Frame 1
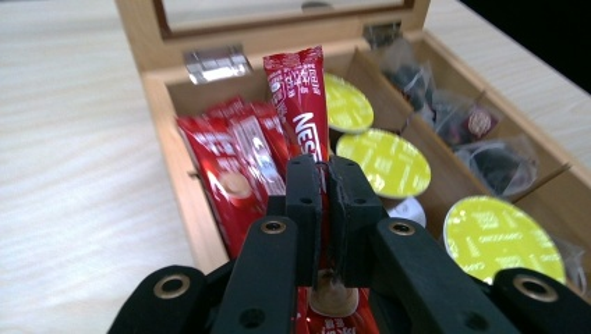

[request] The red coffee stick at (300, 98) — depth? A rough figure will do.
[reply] approximately 11cm
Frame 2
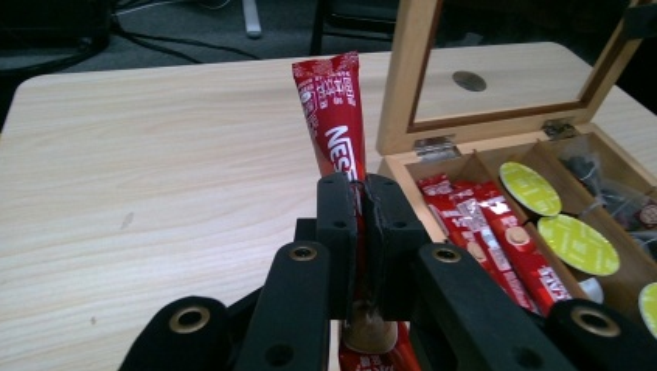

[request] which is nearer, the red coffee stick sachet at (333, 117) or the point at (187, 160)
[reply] the red coffee stick sachet at (333, 117)
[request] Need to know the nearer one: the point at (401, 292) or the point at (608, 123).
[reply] the point at (401, 292)
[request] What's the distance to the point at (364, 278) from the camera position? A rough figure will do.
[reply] approximately 9cm
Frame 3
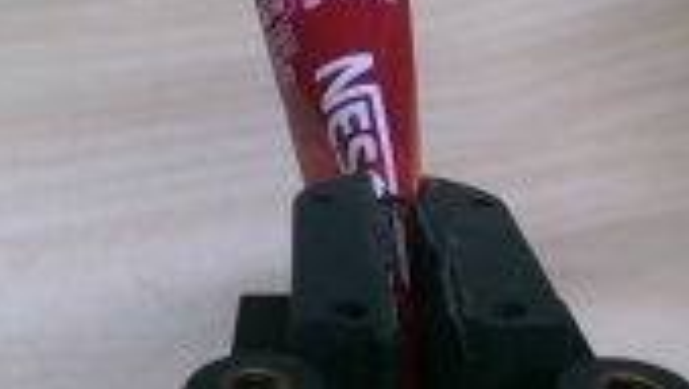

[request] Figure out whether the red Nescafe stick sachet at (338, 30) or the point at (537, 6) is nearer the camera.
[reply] the red Nescafe stick sachet at (338, 30)
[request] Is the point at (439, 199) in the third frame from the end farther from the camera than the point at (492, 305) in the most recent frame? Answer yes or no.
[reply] yes
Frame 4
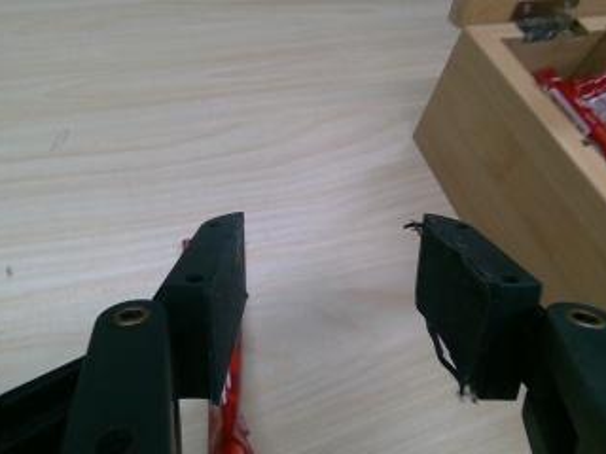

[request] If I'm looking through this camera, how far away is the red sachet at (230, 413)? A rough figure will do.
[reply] approximately 15cm
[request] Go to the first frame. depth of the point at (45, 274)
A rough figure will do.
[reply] approximately 18cm
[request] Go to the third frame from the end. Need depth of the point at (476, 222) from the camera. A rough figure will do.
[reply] approximately 24cm
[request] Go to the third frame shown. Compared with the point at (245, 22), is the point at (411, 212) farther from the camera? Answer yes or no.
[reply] no
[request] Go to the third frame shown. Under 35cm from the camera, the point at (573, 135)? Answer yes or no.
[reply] yes
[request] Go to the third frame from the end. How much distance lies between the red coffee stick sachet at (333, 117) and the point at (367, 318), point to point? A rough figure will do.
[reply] approximately 6cm
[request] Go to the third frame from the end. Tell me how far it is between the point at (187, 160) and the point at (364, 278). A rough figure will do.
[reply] approximately 28cm
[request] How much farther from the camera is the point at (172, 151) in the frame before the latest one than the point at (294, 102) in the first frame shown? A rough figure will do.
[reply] 8cm
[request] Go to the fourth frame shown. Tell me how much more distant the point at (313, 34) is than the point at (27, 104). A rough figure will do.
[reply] approximately 7cm
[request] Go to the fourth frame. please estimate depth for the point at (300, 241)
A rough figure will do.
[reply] approximately 21cm
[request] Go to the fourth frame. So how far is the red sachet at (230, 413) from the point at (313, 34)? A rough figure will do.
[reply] approximately 26cm
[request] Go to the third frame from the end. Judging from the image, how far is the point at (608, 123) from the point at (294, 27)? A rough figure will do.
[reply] approximately 161cm
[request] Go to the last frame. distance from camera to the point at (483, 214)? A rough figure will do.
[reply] approximately 21cm
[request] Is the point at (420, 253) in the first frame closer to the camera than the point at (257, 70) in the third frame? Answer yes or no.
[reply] yes
